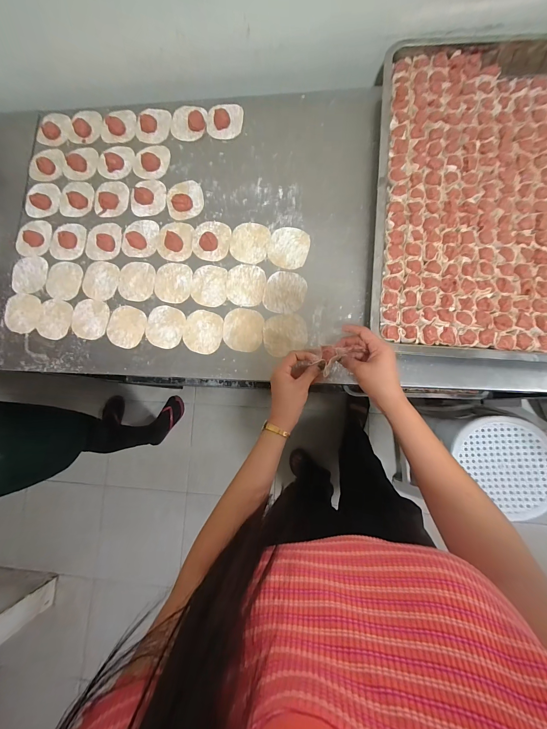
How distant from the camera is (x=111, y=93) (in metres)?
0.747

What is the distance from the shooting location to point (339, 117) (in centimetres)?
58.2

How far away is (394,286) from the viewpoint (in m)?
0.496

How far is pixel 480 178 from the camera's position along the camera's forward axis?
50.8cm

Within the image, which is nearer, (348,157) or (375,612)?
(375,612)

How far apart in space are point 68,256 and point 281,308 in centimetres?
46.5

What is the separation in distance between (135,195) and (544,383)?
0.847m

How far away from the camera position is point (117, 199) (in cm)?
61.5

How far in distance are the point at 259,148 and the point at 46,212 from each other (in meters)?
0.478

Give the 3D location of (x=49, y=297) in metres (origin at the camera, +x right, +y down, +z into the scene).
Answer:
(-0.465, -0.139, 0.599)

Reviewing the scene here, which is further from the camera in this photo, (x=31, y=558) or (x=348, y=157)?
(x=31, y=558)

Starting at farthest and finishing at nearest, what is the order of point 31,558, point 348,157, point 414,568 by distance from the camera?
point 31,558 → point 348,157 → point 414,568

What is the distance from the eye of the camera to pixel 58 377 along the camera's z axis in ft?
4.680

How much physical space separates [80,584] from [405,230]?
190.2cm

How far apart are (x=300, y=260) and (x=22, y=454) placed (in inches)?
33.27

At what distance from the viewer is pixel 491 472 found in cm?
78.4

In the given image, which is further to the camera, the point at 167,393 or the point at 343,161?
the point at 167,393

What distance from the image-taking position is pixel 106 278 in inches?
23.30

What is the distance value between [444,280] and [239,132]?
51.2cm

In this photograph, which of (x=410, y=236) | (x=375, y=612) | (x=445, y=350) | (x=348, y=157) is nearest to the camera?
(x=375, y=612)

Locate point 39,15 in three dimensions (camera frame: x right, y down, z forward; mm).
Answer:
(-507, -758, 627)

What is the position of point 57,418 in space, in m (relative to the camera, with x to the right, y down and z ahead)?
(-0.605, 0.150, 0.810)

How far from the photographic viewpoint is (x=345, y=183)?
0.567 meters
